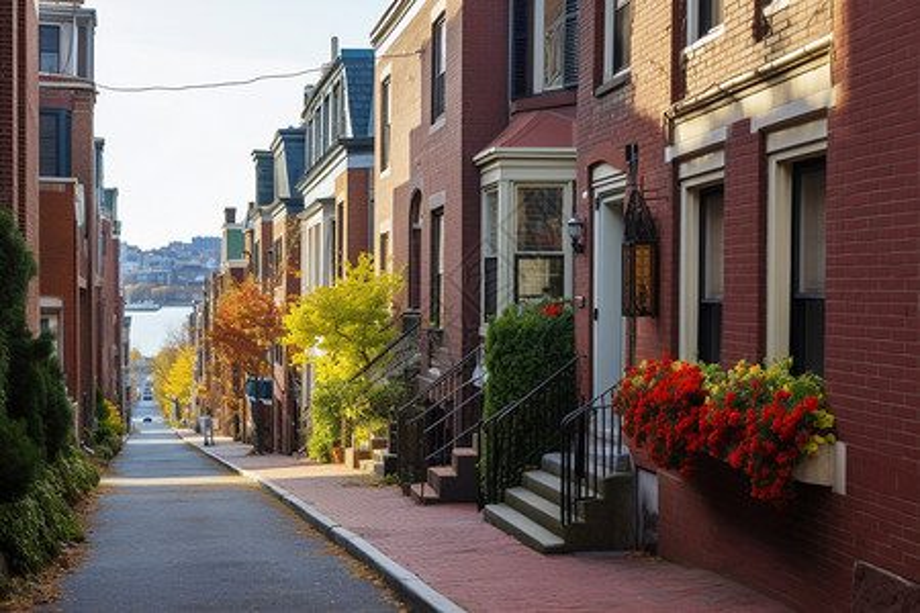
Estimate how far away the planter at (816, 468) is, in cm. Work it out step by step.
Endpoints: (824, 443), (824, 487)
Real size ≈ 29.9 cm
Size in pixels = 487 − 443 = 44 px
Focal length ≈ 1270 px
Depth = focal length × real size ÷ size in pixels = 1270 × 29.9 ÷ 44 = 863.0 cm
